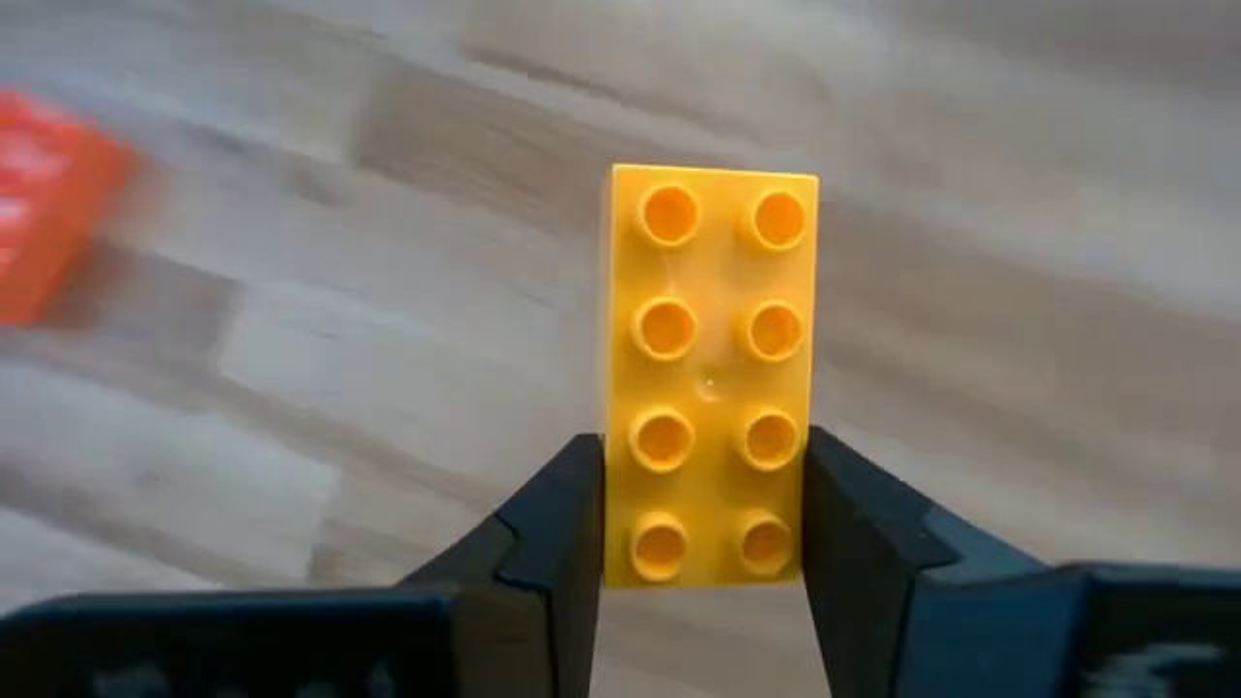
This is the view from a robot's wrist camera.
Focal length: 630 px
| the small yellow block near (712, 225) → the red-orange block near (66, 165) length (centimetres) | 20.2 |
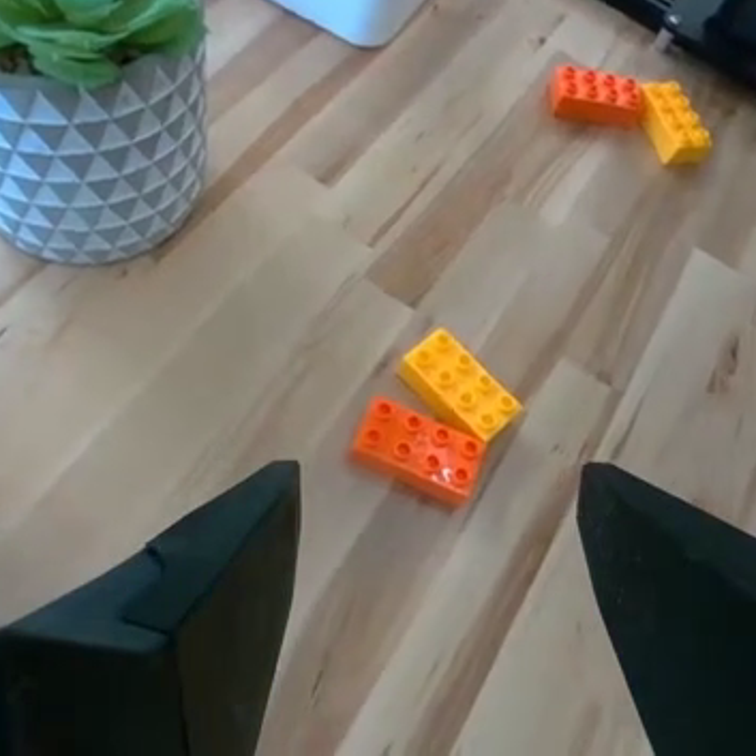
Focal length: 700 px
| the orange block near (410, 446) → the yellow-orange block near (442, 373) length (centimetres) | 4.7 |
